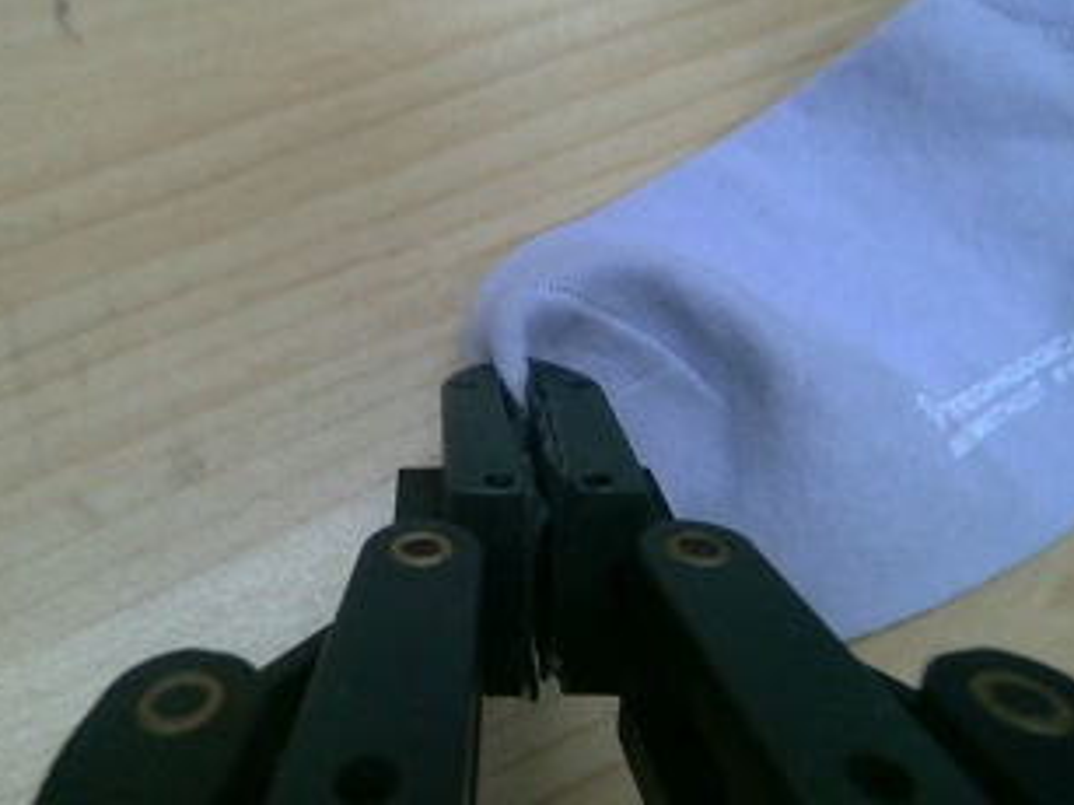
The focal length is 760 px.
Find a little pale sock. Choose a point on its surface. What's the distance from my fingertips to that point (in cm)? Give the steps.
Where the fingertips would meet: at (502, 435), depth ≈ 11.4 cm
Little pale sock: at (862, 309), depth ≈ 11.0 cm
Forward = object depth - fingertip depth = 11.0 - 11.4 = -0.4 cm
Right of the fingertips ≈ 5.2 cm
Down from the fingertips ≈ -1.9 cm
Distance = √(forward² + right² + down²) = √((-0.4)² + 5.2² + (-1.9)²) = 5.6 cm
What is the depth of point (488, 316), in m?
0.114
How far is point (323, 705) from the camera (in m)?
0.052
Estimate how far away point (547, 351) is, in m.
0.103
